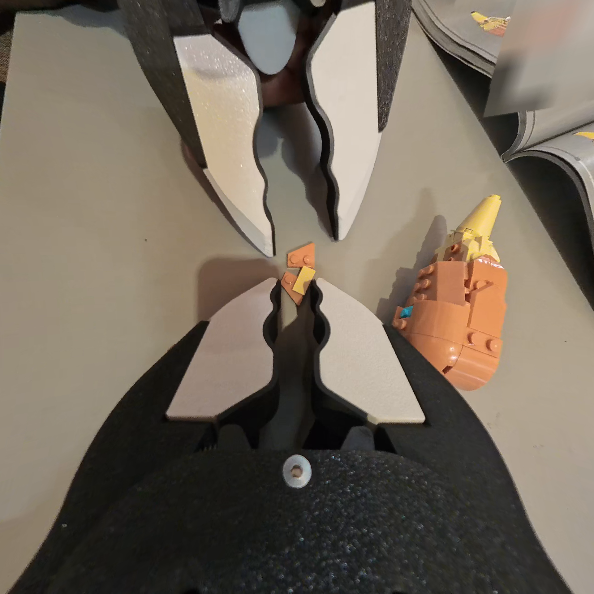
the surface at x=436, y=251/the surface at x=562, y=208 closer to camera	the surface at x=436, y=251
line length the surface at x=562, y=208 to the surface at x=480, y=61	0.115 m
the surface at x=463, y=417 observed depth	0.065 m
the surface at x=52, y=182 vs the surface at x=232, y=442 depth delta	0.092 m
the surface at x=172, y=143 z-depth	0.160 m
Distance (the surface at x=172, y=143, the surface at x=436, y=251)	0.180 m
